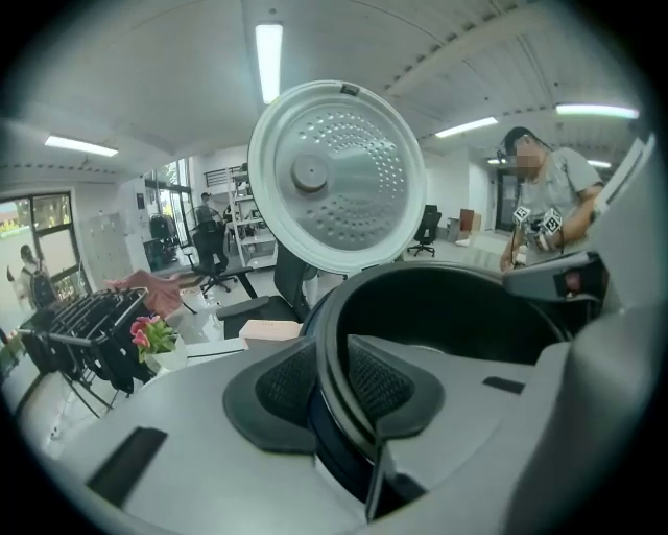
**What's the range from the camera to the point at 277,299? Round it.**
113 cm.

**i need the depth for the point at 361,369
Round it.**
9 cm.

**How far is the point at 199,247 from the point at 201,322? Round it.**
104 cm.

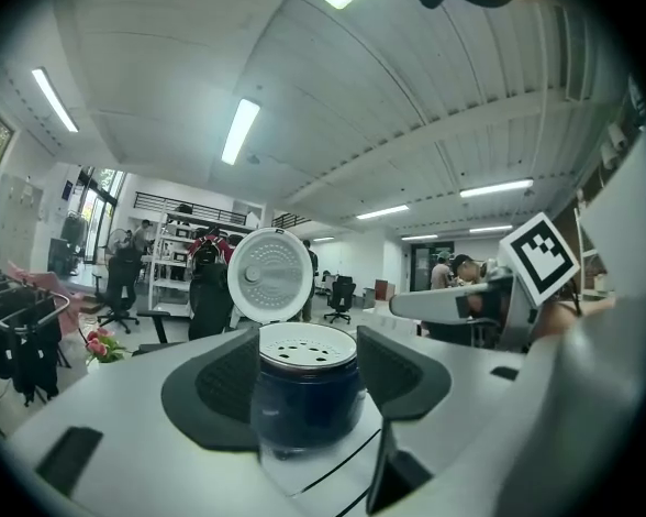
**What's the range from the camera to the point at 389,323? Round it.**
152 cm.

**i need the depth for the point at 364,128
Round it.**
170 cm.

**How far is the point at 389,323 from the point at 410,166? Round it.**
242 cm.

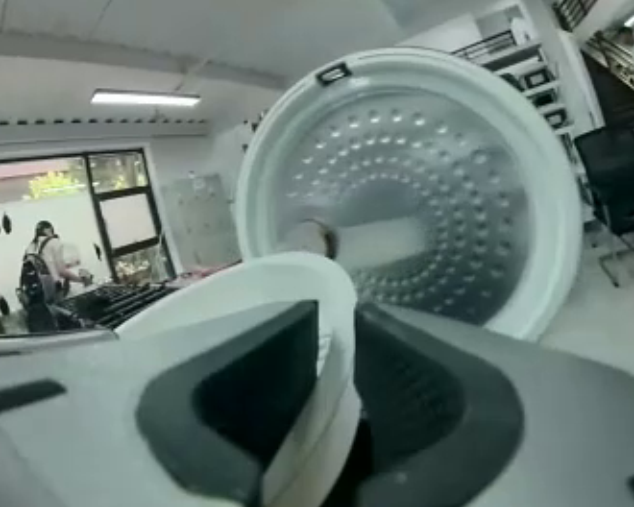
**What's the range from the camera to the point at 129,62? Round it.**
198 cm.

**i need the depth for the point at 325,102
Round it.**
20 cm.

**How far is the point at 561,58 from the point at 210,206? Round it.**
495 cm.

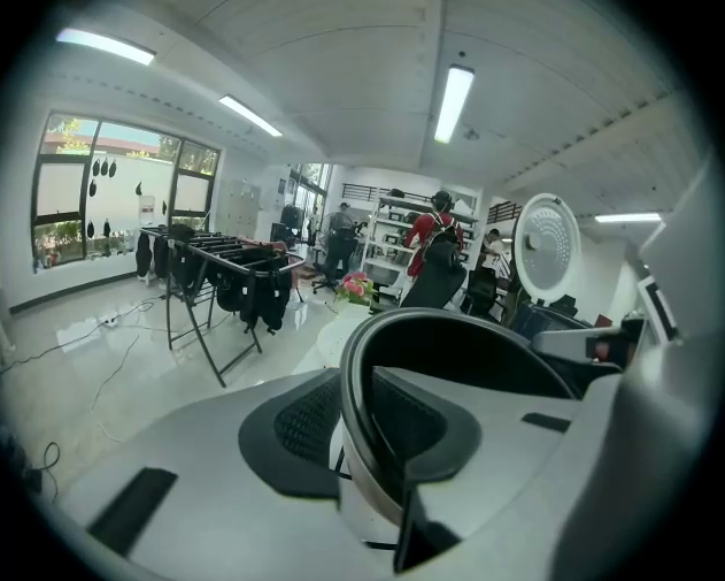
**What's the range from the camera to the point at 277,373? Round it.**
118 cm.

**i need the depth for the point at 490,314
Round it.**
217 cm.

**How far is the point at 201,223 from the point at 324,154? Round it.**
292 cm.

